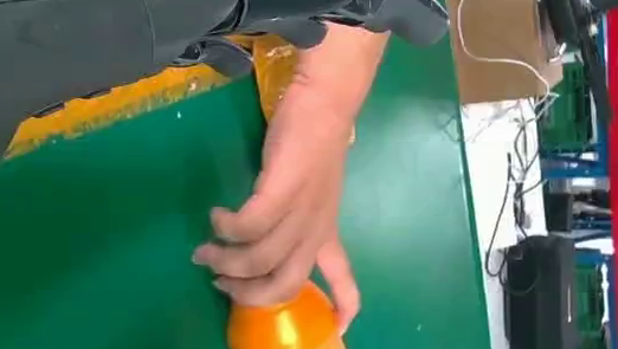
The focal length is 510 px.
Query: Compute the depth of the spot at pixel (x=290, y=142) in camera coordinates.
a: 14.3cm
b: 21.8cm
c: 33.3cm
Result: c
Query: Need depth of the spot at pixel (x=233, y=323) from the camera.
a: 35.5cm
b: 22.4cm
Result: a
Query: Which one is less deep in the scene, the spot at pixel (x=530, y=31) or the spot at pixel (x=310, y=225)?
a: the spot at pixel (x=530, y=31)
b: the spot at pixel (x=310, y=225)
Result: b
Query: Report the point-to-point distance between the spot at pixel (x=233, y=323) and the spot at pixel (x=266, y=231).
a: 14.0cm
b: 4.7cm
c: 8.1cm
d: 2.7cm
Result: c
Query: Give the depth of the spot at pixel (x=248, y=224) relative to the camera.
a: 15.1cm
b: 31.0cm
c: 63.6cm
Result: b
Query: So how far away from us is the spot at pixel (x=266, y=231) in this picture?
a: 53.4cm
b: 32.0cm
Result: b
Query: how far the spot at pixel (x=310, y=225) from the spot at pixel (x=530, y=31)
a: 26.3cm
b: 12.9cm
c: 53.5cm
Result: c
